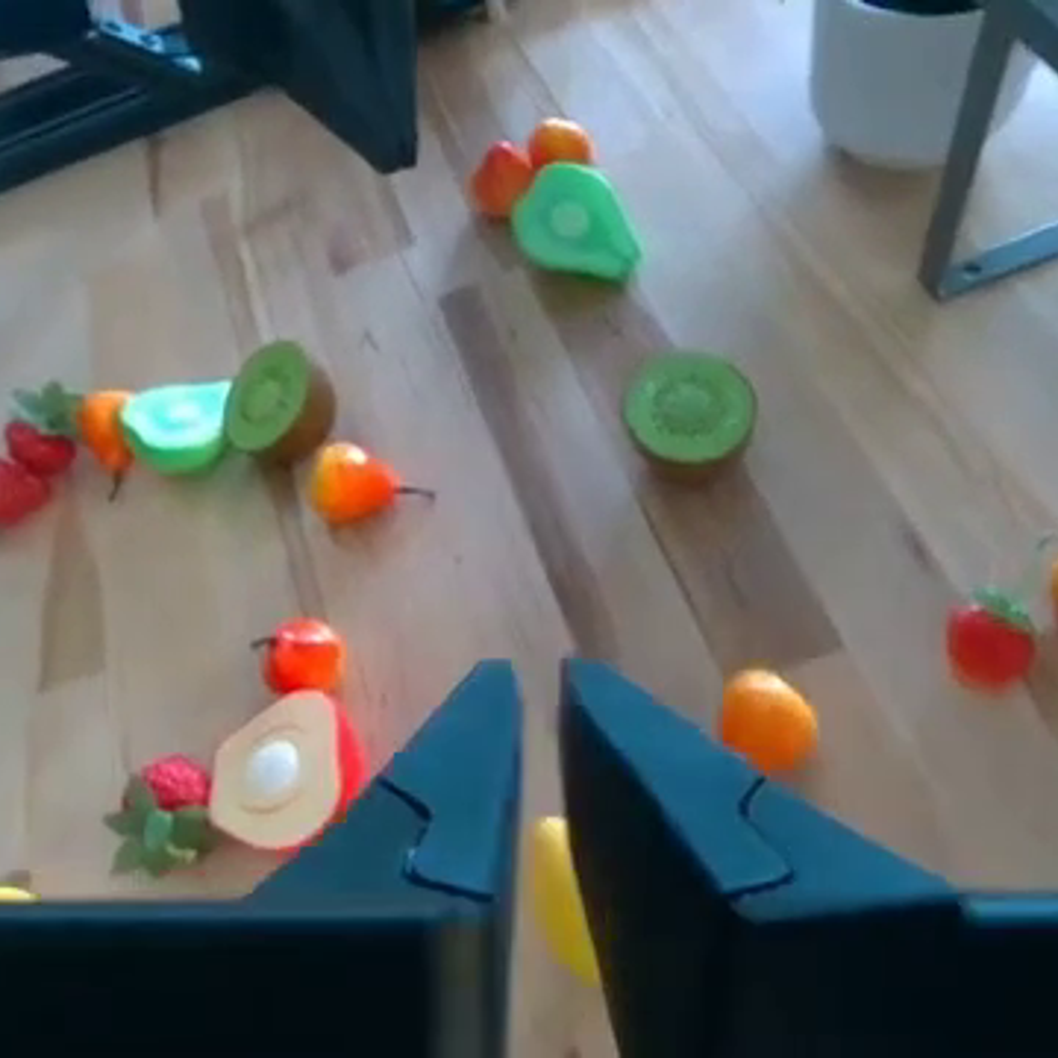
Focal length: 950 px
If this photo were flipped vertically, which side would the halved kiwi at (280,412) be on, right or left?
Left

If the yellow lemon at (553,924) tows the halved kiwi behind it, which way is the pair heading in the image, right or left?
Right

